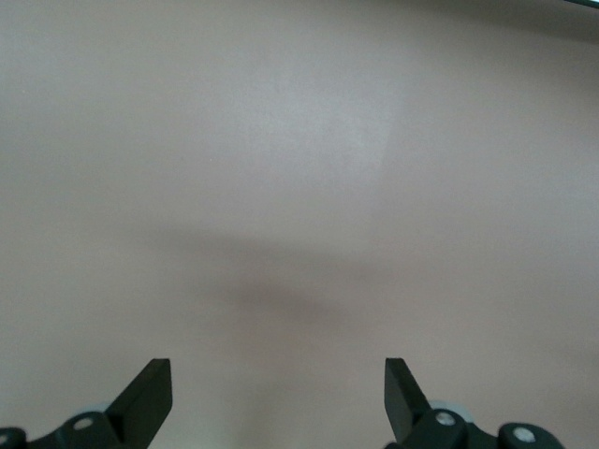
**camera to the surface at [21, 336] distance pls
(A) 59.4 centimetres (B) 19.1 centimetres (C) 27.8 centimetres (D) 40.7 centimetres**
(A) 59.4 centimetres

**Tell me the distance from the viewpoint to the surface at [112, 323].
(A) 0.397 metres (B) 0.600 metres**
(B) 0.600 metres

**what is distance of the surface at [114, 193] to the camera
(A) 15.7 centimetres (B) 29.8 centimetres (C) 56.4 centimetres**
(C) 56.4 centimetres

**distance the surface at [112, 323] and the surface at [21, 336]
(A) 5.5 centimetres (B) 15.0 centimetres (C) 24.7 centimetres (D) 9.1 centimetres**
(B) 15.0 centimetres

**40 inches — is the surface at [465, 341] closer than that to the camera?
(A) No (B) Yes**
(B) Yes

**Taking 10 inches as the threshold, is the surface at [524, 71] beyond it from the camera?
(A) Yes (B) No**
(A) Yes

